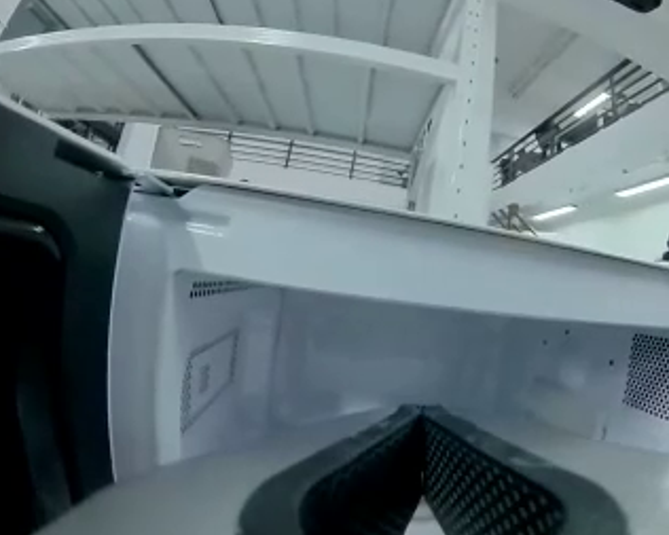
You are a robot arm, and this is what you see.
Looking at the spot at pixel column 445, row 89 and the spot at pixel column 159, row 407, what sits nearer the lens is the spot at pixel column 159, row 407.
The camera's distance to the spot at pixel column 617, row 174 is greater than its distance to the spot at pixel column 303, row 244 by 120.7 in.
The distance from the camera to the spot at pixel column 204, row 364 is 9.0 in.
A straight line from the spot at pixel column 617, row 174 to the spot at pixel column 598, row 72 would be 57.0 in long.
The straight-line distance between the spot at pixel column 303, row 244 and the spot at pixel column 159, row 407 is 3.1 in.
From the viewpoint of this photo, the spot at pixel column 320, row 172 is 204.1 in away.
